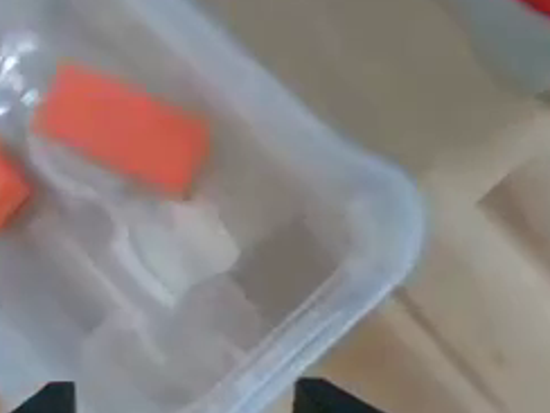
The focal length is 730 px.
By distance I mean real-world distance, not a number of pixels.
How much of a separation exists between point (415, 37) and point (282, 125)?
6.2 centimetres

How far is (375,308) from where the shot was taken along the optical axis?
311 millimetres

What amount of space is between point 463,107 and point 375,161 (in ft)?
0.129

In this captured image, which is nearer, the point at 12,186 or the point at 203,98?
the point at 12,186

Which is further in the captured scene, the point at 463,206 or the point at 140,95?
the point at 463,206

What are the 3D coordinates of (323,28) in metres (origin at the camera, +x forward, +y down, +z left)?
(0.321, -0.073, -0.018)

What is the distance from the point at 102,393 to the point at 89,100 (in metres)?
0.127

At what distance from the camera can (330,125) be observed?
1.043 feet

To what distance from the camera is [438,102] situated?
12.50 inches

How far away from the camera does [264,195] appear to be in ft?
1.037

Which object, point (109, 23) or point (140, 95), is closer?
point (140, 95)

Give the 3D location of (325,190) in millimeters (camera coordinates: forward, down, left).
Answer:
(316, -6, -19)

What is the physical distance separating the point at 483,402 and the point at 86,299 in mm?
169

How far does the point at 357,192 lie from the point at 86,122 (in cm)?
11.4

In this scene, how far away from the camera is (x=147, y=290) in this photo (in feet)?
1.030

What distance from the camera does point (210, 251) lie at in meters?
0.315

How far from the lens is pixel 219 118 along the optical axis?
1.047 ft

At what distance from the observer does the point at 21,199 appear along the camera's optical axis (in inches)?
11.32

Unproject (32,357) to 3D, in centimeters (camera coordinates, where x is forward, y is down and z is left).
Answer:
(31.2, 6.8, 10.8)

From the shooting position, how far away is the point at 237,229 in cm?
31.5

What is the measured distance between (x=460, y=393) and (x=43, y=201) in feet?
0.634
